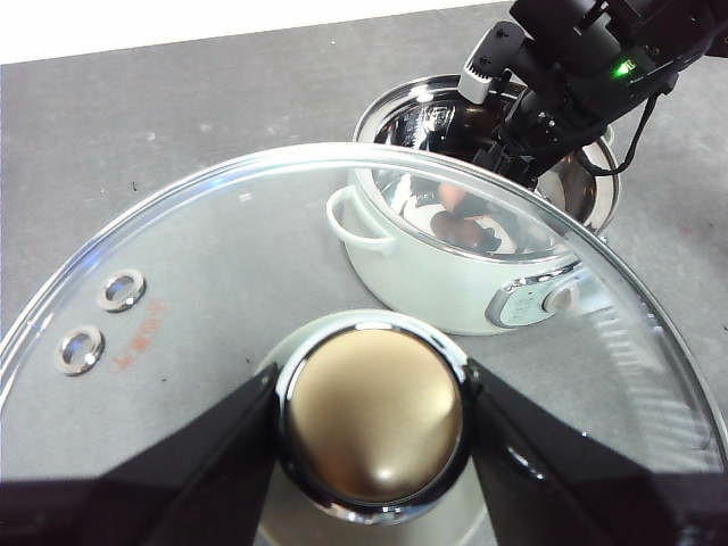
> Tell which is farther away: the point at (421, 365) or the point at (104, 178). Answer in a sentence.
Between the point at (421, 365) and the point at (104, 178), the one lying at greater depth is the point at (104, 178).
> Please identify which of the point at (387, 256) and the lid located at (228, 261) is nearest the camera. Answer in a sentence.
Of the point at (387, 256) and the lid located at (228, 261), the one in front from the camera's view is the point at (387, 256).
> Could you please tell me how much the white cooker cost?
Can't tell from the photo
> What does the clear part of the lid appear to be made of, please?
Glass, it seems
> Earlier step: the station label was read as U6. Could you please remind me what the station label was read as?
U6
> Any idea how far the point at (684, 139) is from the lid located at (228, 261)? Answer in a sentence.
A straight line from the point at (684, 139) to the lid located at (228, 261) would be 62.4 cm long.
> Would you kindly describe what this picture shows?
A clear lid with a gold-coloured knob is held close to the camera above a grey surface, with a white electric pot and a black robotic gripper behind it.
